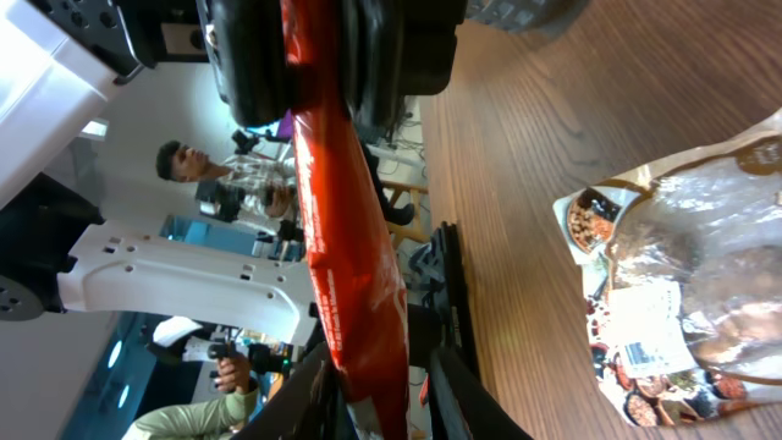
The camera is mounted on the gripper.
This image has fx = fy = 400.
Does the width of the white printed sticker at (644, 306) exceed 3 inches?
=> no
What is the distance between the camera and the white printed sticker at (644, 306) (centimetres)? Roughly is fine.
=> 22
